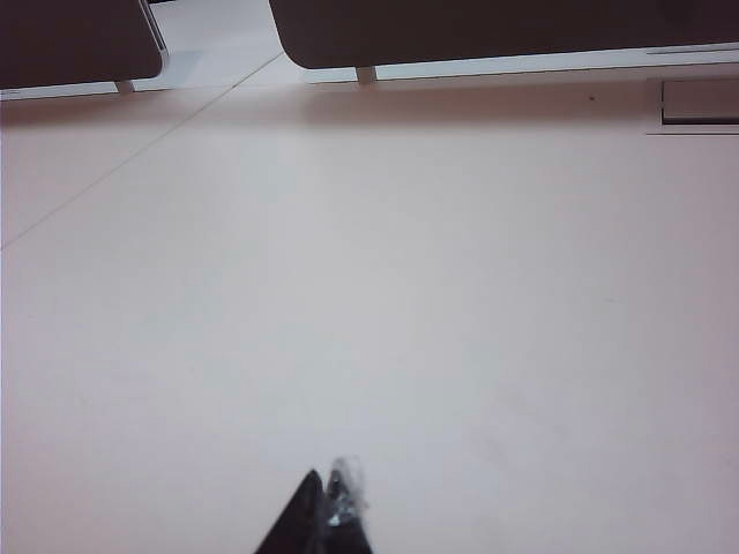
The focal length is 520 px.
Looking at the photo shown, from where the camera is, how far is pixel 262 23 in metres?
1.006

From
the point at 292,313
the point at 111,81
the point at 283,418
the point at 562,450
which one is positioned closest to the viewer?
the point at 562,450

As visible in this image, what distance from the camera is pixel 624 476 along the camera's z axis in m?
0.210

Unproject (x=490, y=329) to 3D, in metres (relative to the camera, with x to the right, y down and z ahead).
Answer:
(0.062, 0.029, 0.285)

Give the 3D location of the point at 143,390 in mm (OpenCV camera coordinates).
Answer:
(-131, 65, 298)

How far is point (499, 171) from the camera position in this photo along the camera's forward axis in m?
0.416

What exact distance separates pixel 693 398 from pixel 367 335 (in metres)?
0.160

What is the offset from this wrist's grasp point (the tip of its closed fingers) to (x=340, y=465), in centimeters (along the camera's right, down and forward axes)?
(-0.7, 4.9, 14.1)

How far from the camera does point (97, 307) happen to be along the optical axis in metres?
0.369

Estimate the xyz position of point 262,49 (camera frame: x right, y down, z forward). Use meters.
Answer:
(-0.184, -0.367, 0.854)

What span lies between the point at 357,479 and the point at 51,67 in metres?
0.847

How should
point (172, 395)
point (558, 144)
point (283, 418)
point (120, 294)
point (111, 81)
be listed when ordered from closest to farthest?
point (283, 418)
point (172, 395)
point (120, 294)
point (558, 144)
point (111, 81)

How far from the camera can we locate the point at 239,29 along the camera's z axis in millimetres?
997

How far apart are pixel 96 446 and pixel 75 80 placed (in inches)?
28.36

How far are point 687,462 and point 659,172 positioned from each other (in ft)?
0.767

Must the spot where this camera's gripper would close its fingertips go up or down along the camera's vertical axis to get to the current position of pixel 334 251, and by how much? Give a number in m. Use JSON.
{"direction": "up", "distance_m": 0.054}

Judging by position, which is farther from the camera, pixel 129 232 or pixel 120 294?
pixel 129 232

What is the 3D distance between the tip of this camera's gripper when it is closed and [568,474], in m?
0.154

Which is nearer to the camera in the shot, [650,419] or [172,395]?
[650,419]

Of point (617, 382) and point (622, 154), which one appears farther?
point (622, 154)

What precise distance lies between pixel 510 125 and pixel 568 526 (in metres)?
0.364

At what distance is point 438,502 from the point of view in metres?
0.215

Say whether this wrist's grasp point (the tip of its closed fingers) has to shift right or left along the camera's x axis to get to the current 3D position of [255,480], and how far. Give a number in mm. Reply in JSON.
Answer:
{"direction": "left", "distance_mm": 46}

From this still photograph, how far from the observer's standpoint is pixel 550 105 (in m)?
0.494

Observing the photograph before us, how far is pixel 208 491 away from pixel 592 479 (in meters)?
0.166

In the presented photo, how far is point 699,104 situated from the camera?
44.2 centimetres

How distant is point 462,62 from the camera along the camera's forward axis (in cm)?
60.7
